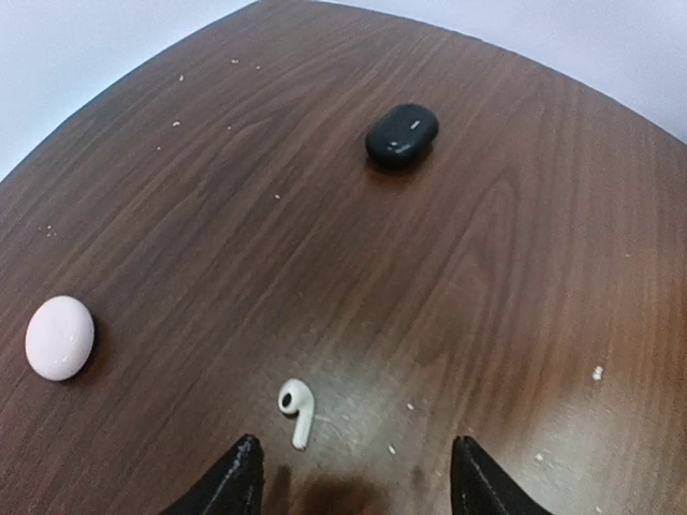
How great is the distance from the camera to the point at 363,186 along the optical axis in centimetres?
23.2

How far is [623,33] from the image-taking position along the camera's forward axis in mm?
301

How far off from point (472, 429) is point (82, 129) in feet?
1.354

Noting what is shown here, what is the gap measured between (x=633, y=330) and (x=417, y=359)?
0.484 feet

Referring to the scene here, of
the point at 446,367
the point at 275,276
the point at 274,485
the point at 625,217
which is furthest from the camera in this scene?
the point at 625,217

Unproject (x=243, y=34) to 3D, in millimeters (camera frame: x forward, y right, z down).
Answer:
(366, -135, -286)

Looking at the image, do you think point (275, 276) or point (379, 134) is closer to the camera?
point (275, 276)

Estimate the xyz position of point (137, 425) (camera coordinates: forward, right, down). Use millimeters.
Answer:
(149, -109, 79)

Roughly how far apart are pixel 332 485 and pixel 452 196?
0.606 feet

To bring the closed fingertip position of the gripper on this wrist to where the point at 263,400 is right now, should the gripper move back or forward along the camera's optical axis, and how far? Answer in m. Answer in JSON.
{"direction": "forward", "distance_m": 0.067}

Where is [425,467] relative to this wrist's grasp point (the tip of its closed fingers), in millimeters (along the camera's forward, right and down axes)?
(53, 32, 38)

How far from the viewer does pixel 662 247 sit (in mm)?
217

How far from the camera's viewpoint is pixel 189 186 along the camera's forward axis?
0.230 meters

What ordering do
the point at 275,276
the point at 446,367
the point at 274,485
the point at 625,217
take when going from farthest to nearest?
1. the point at 625,217
2. the point at 275,276
3. the point at 446,367
4. the point at 274,485

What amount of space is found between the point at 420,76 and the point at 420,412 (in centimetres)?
29.7

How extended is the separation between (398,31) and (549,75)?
0.188 metres

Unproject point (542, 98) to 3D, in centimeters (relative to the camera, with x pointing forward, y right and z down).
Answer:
(30.9, 19.5, -17.5)

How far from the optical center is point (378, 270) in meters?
0.199

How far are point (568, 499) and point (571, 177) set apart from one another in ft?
0.755

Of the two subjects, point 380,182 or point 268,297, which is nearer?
point 268,297

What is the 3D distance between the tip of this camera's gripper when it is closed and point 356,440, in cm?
6.5

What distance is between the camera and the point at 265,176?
0.235 meters

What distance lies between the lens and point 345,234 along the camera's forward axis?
0.211 meters

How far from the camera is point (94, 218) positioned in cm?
21.5

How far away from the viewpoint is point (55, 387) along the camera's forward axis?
0.153 m

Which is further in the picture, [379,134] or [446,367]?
[379,134]

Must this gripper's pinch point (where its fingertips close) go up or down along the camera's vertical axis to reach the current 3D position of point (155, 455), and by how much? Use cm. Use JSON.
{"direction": "down", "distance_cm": 3.8}
